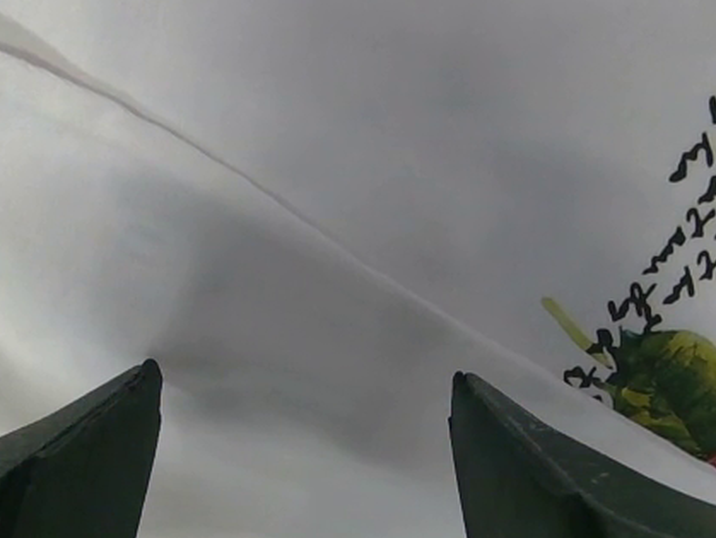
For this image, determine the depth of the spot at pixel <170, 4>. 128 mm
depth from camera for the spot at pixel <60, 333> 156 mm
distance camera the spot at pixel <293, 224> 149 mm
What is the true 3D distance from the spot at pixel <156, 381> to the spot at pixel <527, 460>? 88 mm
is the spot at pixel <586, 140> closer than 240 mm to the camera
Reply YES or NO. YES
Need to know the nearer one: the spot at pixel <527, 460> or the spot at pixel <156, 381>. the spot at pixel <527, 460>
